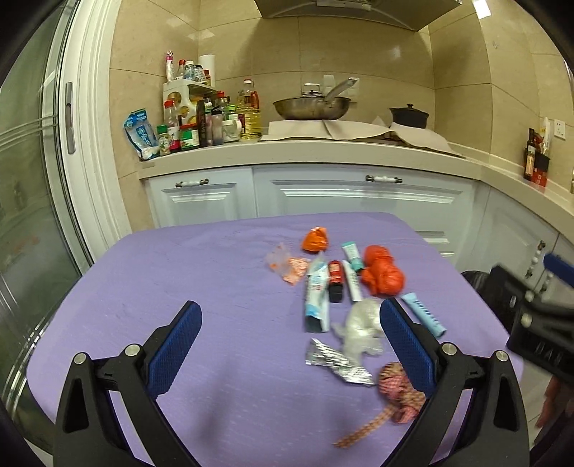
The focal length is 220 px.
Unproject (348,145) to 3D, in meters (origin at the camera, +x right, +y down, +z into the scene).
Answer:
(0.157, -0.255, 0.537)

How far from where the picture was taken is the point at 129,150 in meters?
0.535

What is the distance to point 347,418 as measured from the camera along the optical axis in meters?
0.145

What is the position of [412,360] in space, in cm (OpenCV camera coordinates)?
(4.9, 4.8, 6.8)

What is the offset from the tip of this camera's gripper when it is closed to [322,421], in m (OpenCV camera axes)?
(0.030, 0.128, 0.014)

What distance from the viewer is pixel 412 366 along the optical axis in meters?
0.067

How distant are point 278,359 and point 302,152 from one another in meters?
0.506

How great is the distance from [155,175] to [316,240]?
23.23 inches

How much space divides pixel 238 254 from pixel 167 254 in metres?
0.150

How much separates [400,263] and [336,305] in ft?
0.501

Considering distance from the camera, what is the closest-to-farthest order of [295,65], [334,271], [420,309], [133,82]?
[420,309] → [334,271] → [133,82] → [295,65]

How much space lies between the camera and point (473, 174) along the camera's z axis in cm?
52.1

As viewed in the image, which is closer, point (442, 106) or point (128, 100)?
point (128, 100)

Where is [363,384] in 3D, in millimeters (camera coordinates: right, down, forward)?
(73, 141, 172)

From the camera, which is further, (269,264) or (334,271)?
(269,264)

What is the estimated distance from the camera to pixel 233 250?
0.402 meters

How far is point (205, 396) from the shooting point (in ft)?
0.541

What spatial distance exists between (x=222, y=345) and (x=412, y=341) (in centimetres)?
21.4

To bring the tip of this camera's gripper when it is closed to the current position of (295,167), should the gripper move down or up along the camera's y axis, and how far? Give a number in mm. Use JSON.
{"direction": "up", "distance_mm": 240}

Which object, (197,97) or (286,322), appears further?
(197,97)

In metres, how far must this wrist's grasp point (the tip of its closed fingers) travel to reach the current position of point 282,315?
0.148

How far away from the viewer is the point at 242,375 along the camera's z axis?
19.0 centimetres

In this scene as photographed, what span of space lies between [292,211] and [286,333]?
0.472 metres

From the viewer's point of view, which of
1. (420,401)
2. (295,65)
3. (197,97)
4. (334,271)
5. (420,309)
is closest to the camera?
(420,401)

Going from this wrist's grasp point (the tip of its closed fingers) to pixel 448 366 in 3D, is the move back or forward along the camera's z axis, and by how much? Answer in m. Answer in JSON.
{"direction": "back", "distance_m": 0.080}

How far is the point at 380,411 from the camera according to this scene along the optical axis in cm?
14.6

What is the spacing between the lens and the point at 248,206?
65.3 cm
